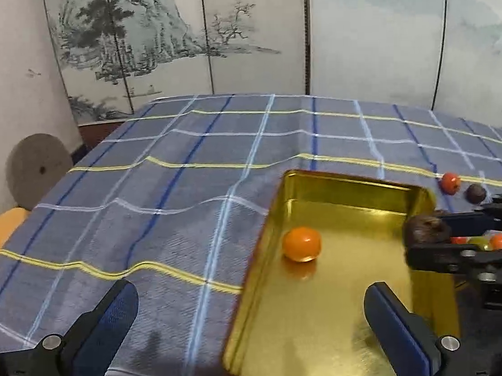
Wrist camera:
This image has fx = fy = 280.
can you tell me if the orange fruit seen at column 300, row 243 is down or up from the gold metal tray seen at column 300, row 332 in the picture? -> up
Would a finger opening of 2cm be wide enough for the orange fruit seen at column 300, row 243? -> no
